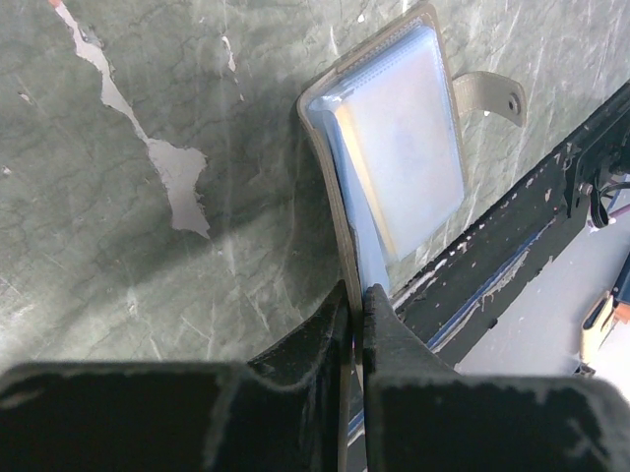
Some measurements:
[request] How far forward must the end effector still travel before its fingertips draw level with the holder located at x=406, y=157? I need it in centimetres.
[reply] 7.2 cm
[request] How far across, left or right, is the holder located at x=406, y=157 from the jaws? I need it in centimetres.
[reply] right by 1.8 cm
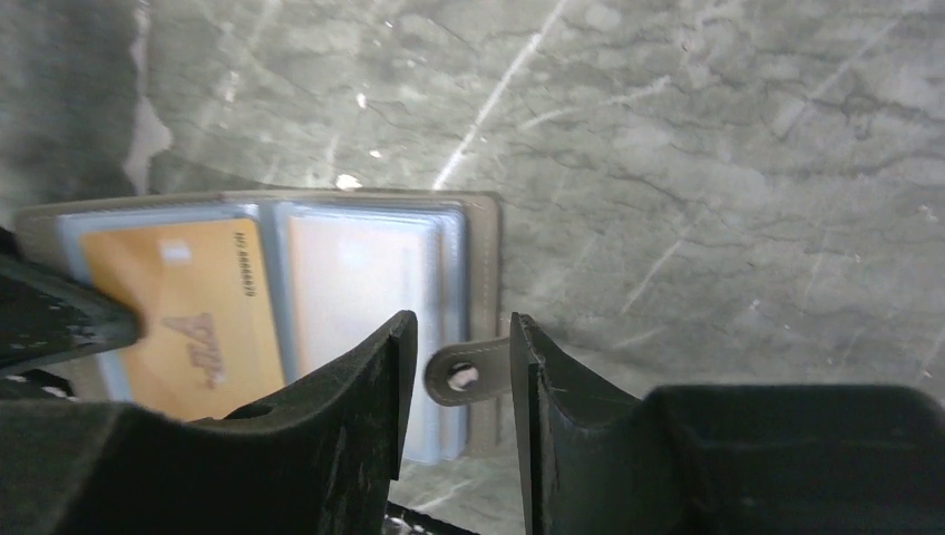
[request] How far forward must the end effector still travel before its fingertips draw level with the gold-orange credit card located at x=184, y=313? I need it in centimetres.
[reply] 1.4 cm
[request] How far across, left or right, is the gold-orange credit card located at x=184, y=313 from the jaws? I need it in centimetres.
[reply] left by 10.0 cm
